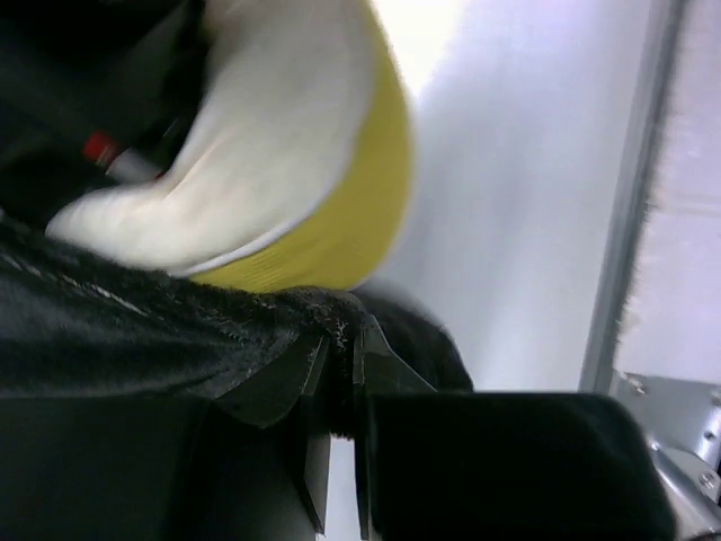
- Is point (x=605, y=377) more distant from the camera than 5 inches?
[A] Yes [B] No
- [A] Yes
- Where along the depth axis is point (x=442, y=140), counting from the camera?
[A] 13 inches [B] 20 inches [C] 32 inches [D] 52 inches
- [A] 13 inches
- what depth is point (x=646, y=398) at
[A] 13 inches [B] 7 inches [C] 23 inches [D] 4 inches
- [A] 13 inches
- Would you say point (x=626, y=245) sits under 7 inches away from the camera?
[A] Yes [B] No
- [B] No
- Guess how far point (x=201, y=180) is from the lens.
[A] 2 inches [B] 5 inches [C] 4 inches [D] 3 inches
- [B] 5 inches
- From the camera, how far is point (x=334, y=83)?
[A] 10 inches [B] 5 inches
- [B] 5 inches
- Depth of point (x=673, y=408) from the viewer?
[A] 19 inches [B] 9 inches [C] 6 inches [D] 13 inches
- [D] 13 inches
